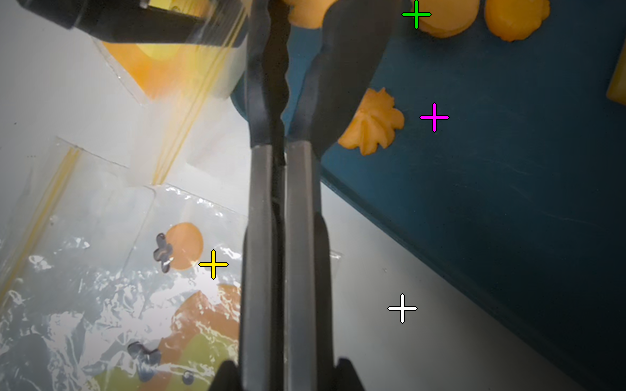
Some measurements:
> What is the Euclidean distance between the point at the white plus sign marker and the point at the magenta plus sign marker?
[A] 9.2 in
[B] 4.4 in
[B]
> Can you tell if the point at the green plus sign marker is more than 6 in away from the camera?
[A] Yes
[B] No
[A]
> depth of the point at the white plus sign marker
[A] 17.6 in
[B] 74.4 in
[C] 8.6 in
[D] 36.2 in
[C]
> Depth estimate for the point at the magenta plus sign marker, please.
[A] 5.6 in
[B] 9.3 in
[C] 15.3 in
[B]
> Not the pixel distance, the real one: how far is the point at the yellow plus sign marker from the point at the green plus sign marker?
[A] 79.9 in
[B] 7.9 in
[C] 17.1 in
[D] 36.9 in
[B]
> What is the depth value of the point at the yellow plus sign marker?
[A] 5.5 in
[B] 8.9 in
[B]
